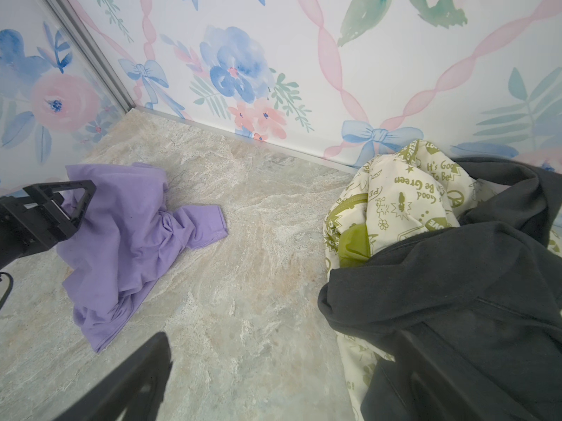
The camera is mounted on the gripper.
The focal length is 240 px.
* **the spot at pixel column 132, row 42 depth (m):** 0.517
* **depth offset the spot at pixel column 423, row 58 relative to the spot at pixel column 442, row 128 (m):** -0.060
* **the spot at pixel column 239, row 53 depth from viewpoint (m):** 0.432
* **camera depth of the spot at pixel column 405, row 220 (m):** 0.327
